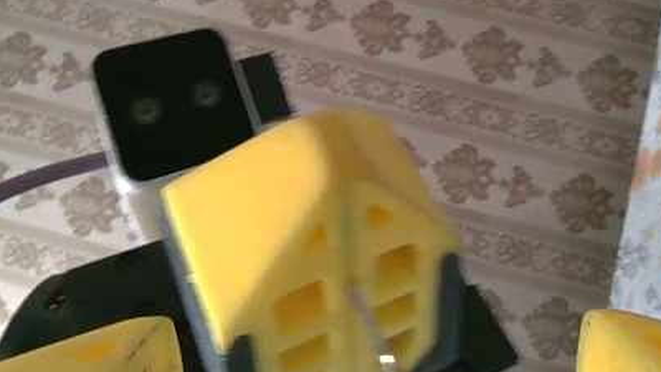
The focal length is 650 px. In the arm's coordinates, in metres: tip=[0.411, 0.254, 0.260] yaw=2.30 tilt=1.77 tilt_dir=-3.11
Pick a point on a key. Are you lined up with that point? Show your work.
Key: at (390, 362)
Going straight down, the gripper lands: right of the image
Gap right in the image ≈ -0.006 m
Gap up in the image ≈ 0.039 m
Image right, in the arm's axes = (cos(yaw), sin(yaw)) = (cos(2.30), sin(2.30)) = (-0.666, 0.746)
Image up, in the arm's axes = (-sin(yaw), cos(yaw)) = (-0.746, -0.666)
Move = gap right × image right + gap up × image up = -0.006 × (-0.666, 0.746) + 0.039 × (-0.746, -0.666) = (-0.025, -0.030) m
Target = tip + move = (0.411, 0.254) + (-0.025, -0.030) = (0.386, 0.224) m
Distance to move = √((-0.025)² + (-0.030)²) = 0.039 m
Lined up (within 0.02 m)? 0.039 ≥ 0.02, so no
